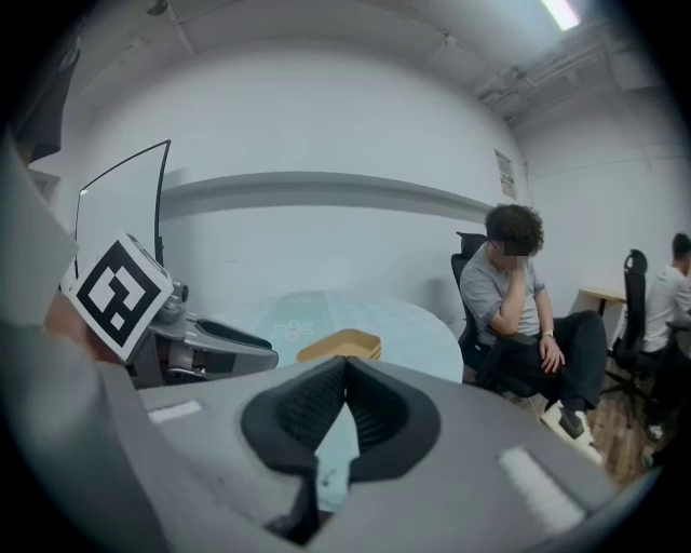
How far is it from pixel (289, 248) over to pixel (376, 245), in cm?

60.9 cm

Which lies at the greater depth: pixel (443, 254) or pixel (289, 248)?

pixel (443, 254)

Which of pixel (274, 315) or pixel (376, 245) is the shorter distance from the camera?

pixel (274, 315)

